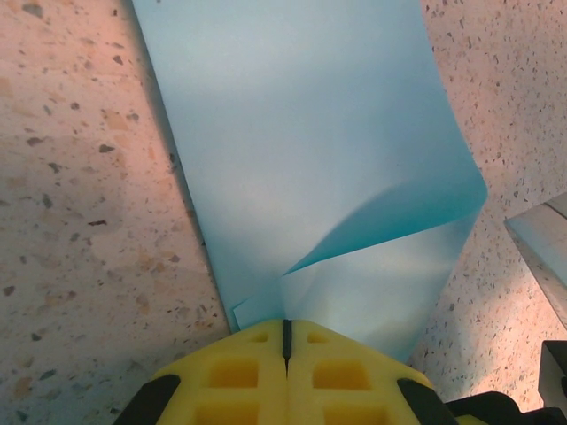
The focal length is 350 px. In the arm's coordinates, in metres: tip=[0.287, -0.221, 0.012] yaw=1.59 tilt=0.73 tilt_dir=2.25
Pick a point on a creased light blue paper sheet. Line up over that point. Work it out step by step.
Creased light blue paper sheet: pixel (337, 188)
Where the gripper would land: (280, 334)
Gap right in the image ≈ 0.020 m
Gap up in the image ≈ 0.041 m
Image right, in the arm's axes = (cos(yaw), sin(yaw)) = (cos(1.59), sin(1.59)) = (-0.019, 1.000)
Image up, in the arm's axes = (-sin(yaw), cos(yaw)) = (-1.000, -0.019)
Move = gap right · image right + gap up · image up = 0.020 · (-0.019, 1.000) + 0.041 · (-1.000, -0.019) = (-0.041, 0.019) m
New position = tip + move = (0.287, -0.221) + (-0.041, 0.019) = (0.246, -0.202) m
Length of the move = √((-0.041)² + 0.019²) = 0.045 m
Lined up before the move (within 0.02 m)? 0.045 ≥ 0.02, so no
